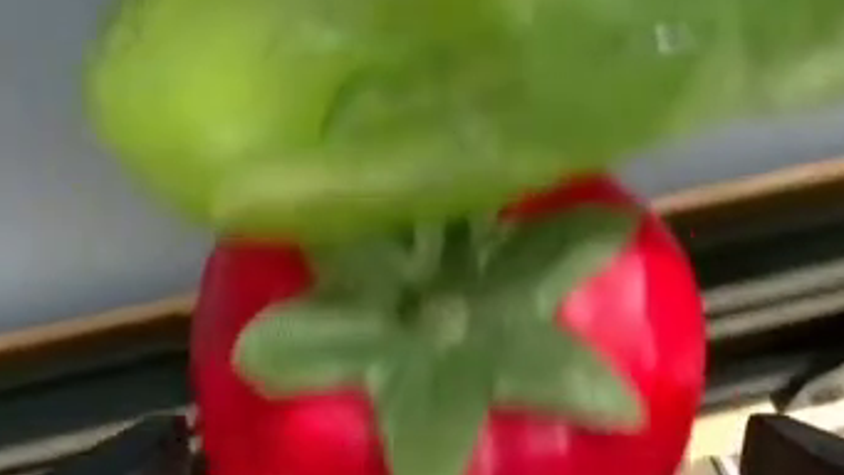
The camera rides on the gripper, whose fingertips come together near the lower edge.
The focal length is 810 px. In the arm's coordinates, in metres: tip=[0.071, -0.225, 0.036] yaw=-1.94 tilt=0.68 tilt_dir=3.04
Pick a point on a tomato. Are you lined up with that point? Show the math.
Tomato: pixel (451, 399)
Going straight down, the gripper lands at: (490, 464)
Error right in the picture ≈ -0.005 m
Error up in the picture ≈ 0.010 m
Picture right, in the arm's axes = (cos(yaw), sin(yaw)) = (cos(-1.94), sin(-1.94)) = (-0.361, -0.933)
Picture up, in the arm's axes = (-sin(yaw), cos(yaw)) = (0.933, -0.361)
Move = error right * picture right + error up * picture up = -0.005 * (-0.361, -0.933) + 0.010 * (0.933, -0.361) = (0.011, 0.001) m
Goal = tip + move = (0.071, -0.225) + (0.011, 0.001) = (0.082, -0.224) m
Distance to move = sqrt(0.011^2 + 0.001^2) = 0.011 m
Lined up (within 0.02 m)? 0.011 < 0.02, so yes
